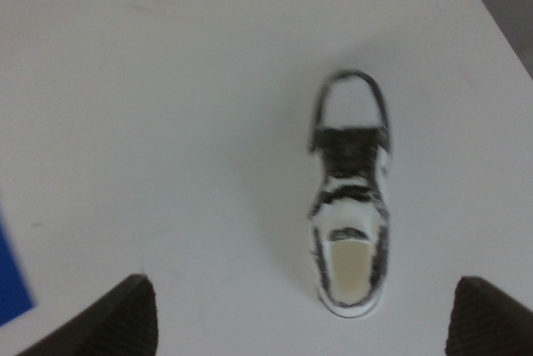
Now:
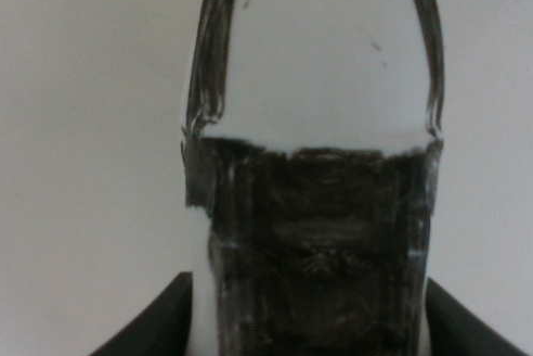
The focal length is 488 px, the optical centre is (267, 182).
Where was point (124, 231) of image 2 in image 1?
[269, 192]
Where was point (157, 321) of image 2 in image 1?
on the gripper
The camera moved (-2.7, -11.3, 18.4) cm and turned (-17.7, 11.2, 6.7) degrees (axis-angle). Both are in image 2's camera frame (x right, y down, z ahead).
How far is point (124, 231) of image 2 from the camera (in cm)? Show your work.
In image 1: (269, 192)
Lens distortion: small
With the camera's turn undone = (269, 192) rotated by (17.7, -11.2, -6.7) degrees = (162, 41)
Shift in y = 41 - 231 = -190 px
Pixels from centre = 41 - 182 = -141 px
Depth = (focal length × move down - pixels from centre × move ahead) / shift = (488 × (-11.3) - (-141) × 18.4) / (-190) = (-5514.4 - (-2594.4)) / (-190) = -2920 / (-190) = 15.4 cm
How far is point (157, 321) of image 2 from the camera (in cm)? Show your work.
In image 1: it moves with the camera, so can't triangulate
Depth by eye ≈ 9.2 cm
